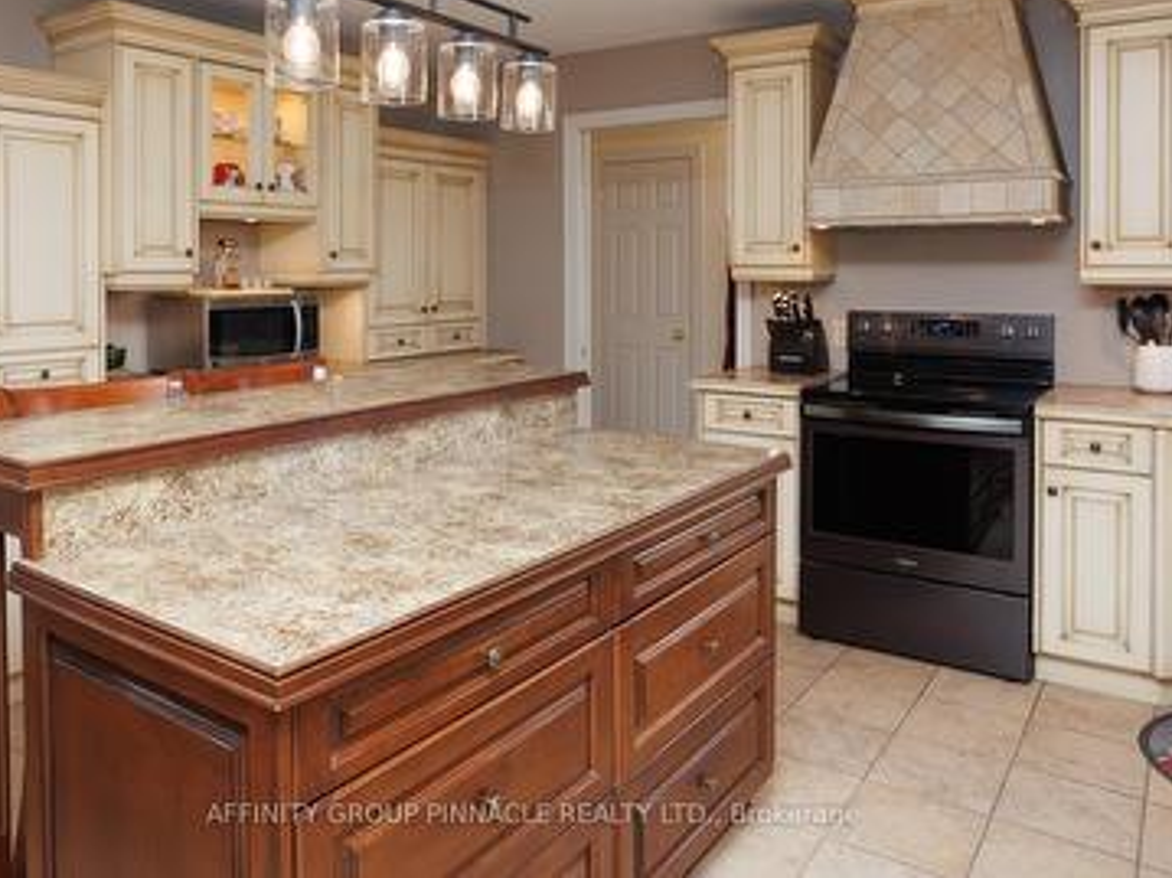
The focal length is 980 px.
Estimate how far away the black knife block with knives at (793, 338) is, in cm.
408.2
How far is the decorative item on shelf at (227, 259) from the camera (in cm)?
423.0
